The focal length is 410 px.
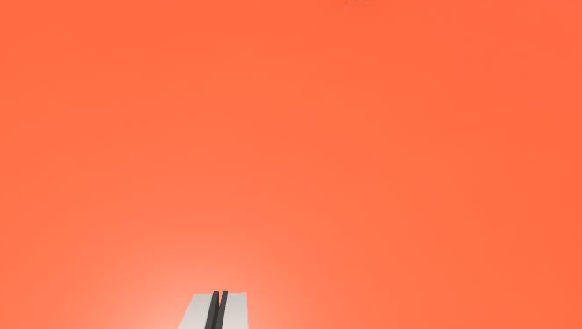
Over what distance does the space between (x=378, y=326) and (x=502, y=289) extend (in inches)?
1.51

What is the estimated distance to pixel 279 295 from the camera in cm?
10.7

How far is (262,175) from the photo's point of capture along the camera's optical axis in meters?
0.124

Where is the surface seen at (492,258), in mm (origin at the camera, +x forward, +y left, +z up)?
(123, -58, -27)

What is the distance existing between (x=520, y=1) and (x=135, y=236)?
0.189m

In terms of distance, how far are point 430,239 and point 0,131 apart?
0.131m

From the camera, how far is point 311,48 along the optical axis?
0.153m

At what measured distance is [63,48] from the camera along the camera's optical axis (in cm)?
13.5

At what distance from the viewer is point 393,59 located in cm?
15.7

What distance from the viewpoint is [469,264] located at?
0.120m

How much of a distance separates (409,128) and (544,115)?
5.4 cm

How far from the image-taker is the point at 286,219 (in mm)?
118

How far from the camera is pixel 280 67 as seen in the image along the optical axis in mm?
146

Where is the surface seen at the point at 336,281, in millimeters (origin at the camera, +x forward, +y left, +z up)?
(112, -12, -31)

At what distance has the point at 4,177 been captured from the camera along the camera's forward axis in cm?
11.0

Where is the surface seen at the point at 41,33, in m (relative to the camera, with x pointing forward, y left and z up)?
(0.137, 0.088, 0.046)
